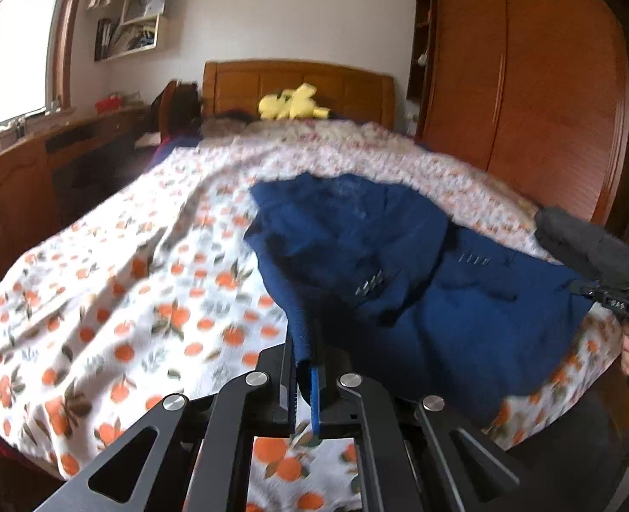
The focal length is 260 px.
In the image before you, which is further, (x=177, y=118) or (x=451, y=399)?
(x=177, y=118)

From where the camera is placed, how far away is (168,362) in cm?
20.6

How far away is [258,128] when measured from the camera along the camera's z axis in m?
1.462

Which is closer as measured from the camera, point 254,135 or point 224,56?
point 254,135

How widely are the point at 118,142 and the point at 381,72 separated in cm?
201.5

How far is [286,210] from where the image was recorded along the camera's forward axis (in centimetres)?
45.9

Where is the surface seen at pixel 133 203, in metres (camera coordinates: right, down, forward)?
(-0.439, -0.131, 0.523)

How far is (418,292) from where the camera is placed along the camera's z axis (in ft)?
1.059

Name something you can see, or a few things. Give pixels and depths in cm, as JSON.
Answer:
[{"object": "bed", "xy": [92, 273], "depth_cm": 30.6}]

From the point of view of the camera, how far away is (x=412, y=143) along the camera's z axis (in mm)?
1549

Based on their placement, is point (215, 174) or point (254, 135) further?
point (254, 135)

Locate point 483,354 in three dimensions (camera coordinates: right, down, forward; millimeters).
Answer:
(189, 108, 235)

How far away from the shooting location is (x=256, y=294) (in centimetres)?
32.4

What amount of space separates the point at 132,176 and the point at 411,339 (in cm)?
119.0

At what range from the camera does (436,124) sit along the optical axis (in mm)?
1486

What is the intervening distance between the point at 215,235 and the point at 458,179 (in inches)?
34.89

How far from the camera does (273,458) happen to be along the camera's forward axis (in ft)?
0.481

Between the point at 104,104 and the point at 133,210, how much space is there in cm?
162.1
